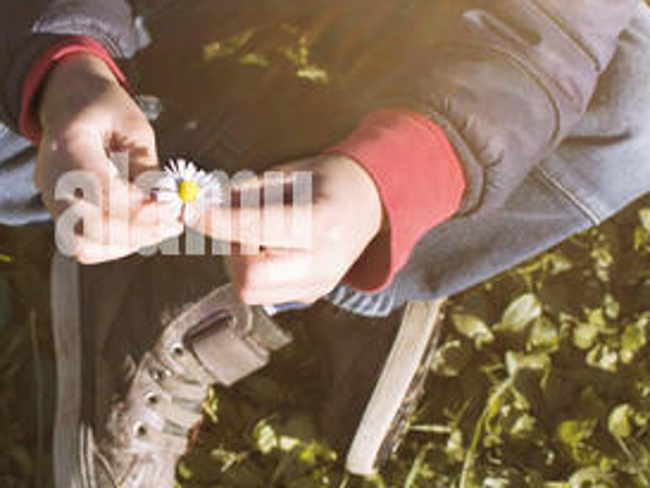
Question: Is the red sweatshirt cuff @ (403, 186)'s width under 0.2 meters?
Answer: yep

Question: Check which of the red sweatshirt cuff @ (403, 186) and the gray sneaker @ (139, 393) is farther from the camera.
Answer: the gray sneaker

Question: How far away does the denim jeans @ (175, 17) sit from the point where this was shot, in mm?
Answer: around 749 millimeters

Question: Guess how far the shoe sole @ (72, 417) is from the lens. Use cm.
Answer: around 79.8 centimeters

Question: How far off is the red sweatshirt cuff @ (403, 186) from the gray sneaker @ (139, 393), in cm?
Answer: around 22.6 centimeters

